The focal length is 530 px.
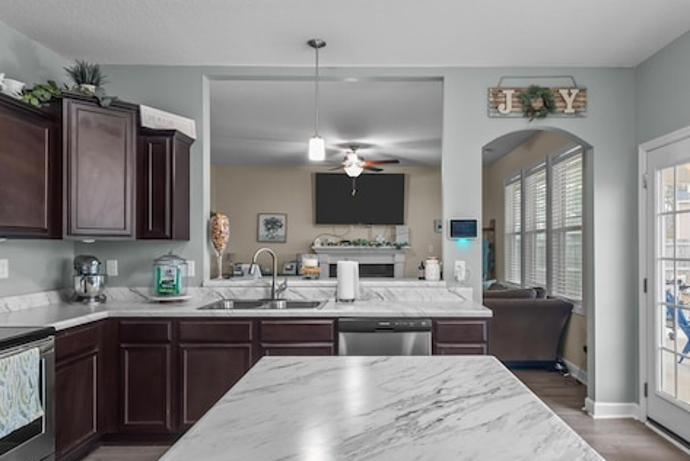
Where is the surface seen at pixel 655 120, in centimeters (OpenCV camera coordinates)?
(213, -75, 383)

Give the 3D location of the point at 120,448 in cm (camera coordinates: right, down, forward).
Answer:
(-145, 140, 330)

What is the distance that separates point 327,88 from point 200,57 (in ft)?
4.38

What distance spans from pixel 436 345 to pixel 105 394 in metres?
2.13

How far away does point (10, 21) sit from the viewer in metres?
3.23

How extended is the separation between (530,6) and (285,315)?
2326mm

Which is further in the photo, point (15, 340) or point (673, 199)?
point (673, 199)

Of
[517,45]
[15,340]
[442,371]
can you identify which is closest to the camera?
[442,371]

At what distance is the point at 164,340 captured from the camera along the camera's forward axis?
11.0 feet

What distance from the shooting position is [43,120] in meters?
3.04

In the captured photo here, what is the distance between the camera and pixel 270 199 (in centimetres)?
926

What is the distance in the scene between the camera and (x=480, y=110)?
13.4 ft

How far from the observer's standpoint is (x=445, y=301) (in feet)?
12.9

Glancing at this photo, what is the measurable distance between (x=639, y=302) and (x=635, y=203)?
2.38ft

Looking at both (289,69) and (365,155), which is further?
(365,155)

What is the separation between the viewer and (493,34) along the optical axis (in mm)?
3517

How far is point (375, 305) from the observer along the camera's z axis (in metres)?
3.66

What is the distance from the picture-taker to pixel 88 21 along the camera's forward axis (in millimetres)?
3237

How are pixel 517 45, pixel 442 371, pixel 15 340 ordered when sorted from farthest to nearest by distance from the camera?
1. pixel 517 45
2. pixel 15 340
3. pixel 442 371

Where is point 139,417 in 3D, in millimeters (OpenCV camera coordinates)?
(-1330, 1211, 3328)

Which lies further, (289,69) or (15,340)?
(289,69)

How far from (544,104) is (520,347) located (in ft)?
8.23

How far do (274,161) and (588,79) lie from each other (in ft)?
17.9
